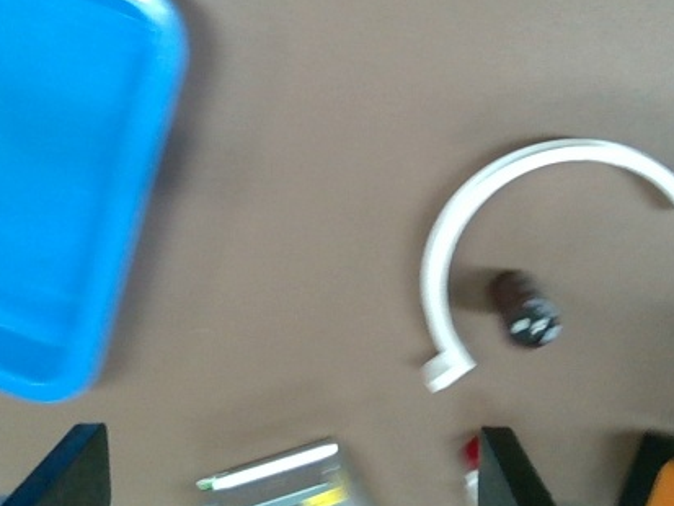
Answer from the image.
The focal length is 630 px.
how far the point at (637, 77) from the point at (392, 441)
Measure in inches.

10.5 in.

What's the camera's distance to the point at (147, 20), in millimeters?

336 mm.

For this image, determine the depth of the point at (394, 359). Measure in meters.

0.403 m.

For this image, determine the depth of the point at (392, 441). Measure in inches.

16.7 in.

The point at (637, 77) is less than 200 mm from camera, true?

No.

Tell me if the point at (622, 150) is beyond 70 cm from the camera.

No.

